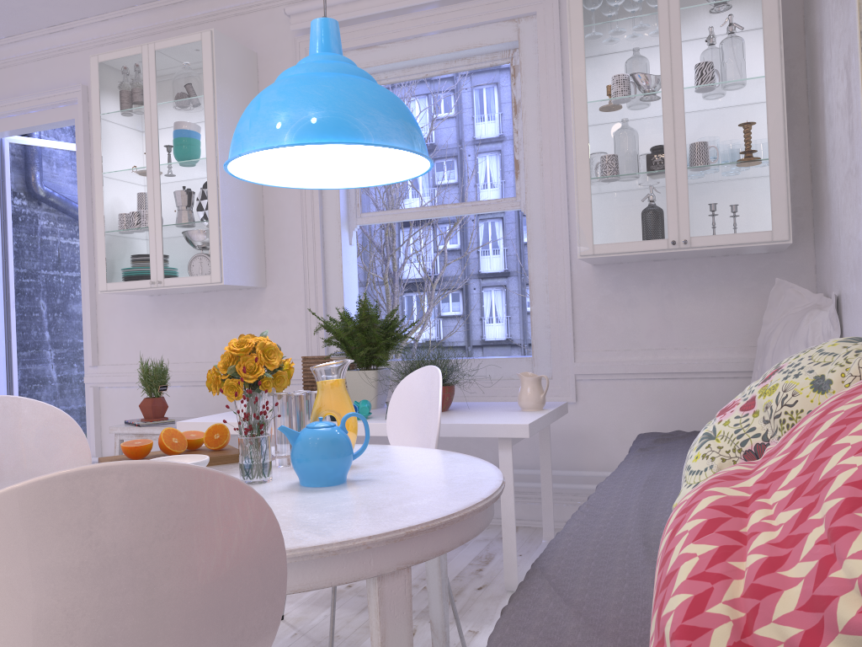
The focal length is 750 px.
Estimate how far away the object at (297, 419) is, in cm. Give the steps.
Edges: (296, 390), (286, 466)
Real span ≈ 19.7 cm
Span in pixels = √((296 − 286)² + (466 − 390)²) = 77 px
Distance = focal length × real span ÷ span in pixels = 750 × 19.7 ÷ 77 = 191.9 cm
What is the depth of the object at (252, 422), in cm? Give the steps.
Edges: (248, 384), (248, 483)
Real span ≈ 22.7 cm
Span in pixels = 483 − 384 = 99 px
Distance = focal length × real span ÷ span in pixels = 750 × 22.7 ÷ 99 = 172.0 cm
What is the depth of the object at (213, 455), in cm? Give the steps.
Edges: (98, 460), (238, 454)
Real span ≈ 37.9 cm
Span in pixels = √((238 − 98)² + (460 − 454)²) = 140 px
Distance = focal length × real span ÷ span in pixels = 750 × 37.9 ÷ 140 = 203.0 cm
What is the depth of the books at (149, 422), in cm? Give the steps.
Edges: (124, 423), (175, 420)
Real span ≈ 26.7 cm
Span in pixels = √((175 − 124)² + (423 − 420)²) = 51 px
Distance = focal length × real span ÷ span in pixels = 750 × 26.7 ÷ 51 = 392.6 cm
